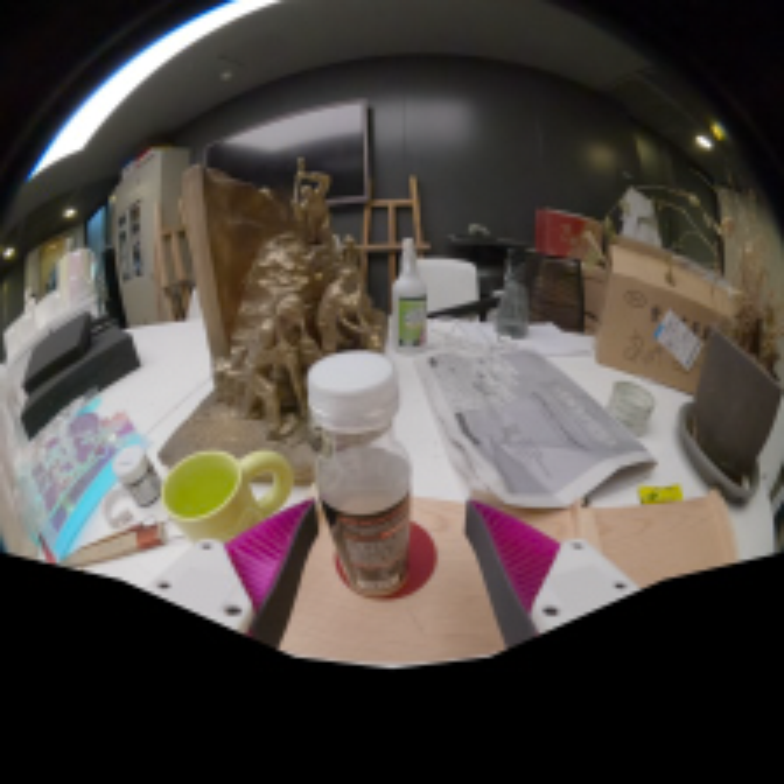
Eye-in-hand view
> Which one is deeper in the image, the cardboard box at column 642, row 295 or the red round coaster at column 421, row 544? Reply in plain English.
The cardboard box, I'd say.
> Does the small bottle at column 362, row 470 fit in 7 centimeters of space side to side? Answer yes or no.
yes
> how far away is the newspaper at column 519, row 428 from the camera in this shot
Reply in plain English.
Estimated at 38 centimeters.
> How far is the small bottle at column 362, row 470 from me, looking through this camera? Reply in plain English.
I'd estimate 13 centimeters.
